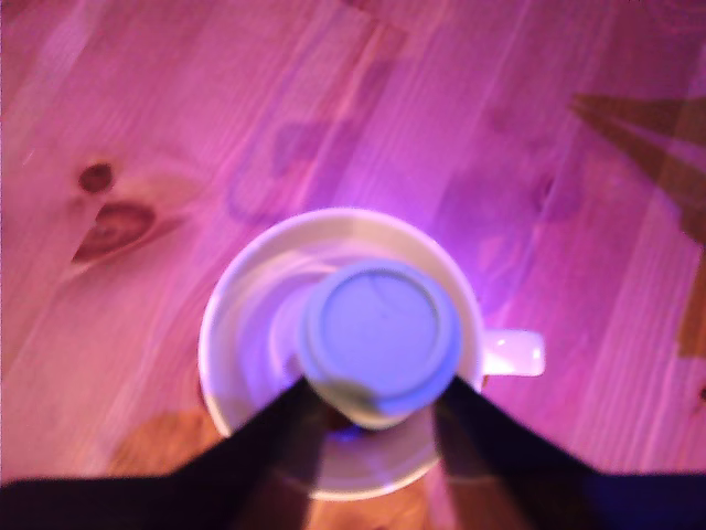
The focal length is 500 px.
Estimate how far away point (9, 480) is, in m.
0.205
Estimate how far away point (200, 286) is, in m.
0.223
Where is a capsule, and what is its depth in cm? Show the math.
Position in the image: (377, 337)
Edges: (337, 272), (420, 407)
Apparent size = sqrt((420 - 337)^2 + (407 - 272)^2) = 158 px
Physical size: about 3.1 cm
Distance from the camera = focal length * physical size / apparent size = 500 * 3.1 / 158 = 9.8 cm
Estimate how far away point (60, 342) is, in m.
0.216
